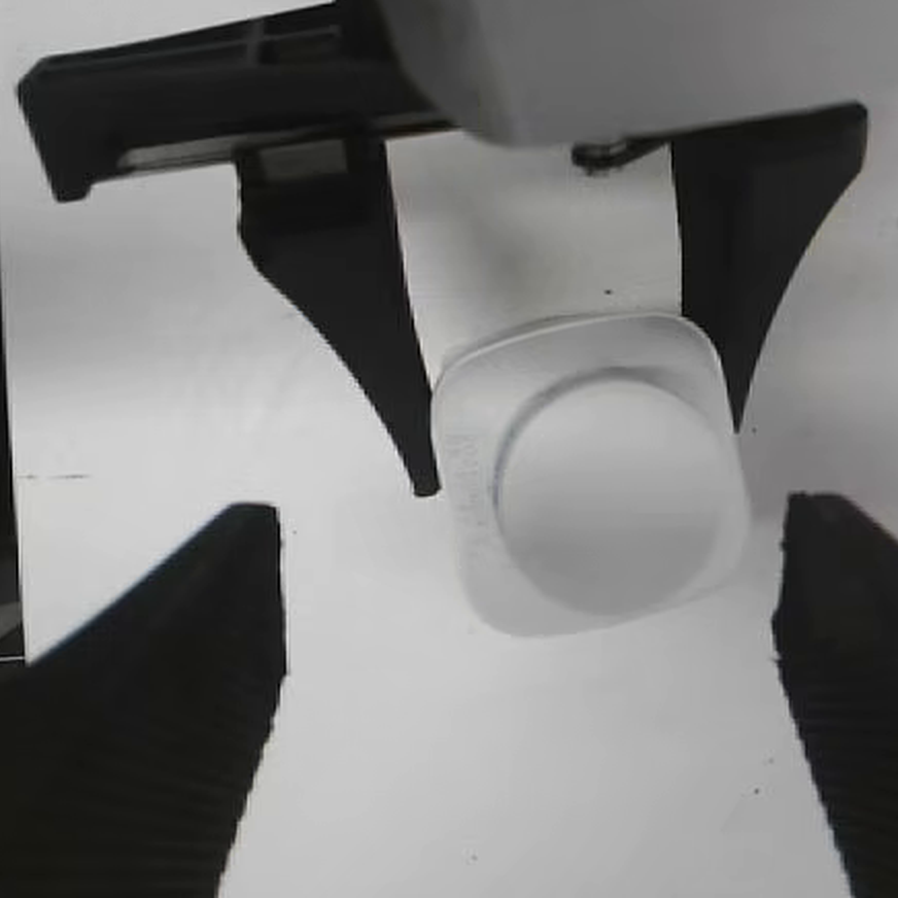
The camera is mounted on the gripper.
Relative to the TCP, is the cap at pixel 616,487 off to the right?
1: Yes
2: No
1: Yes
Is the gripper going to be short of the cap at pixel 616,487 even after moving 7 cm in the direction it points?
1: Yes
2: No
2: No
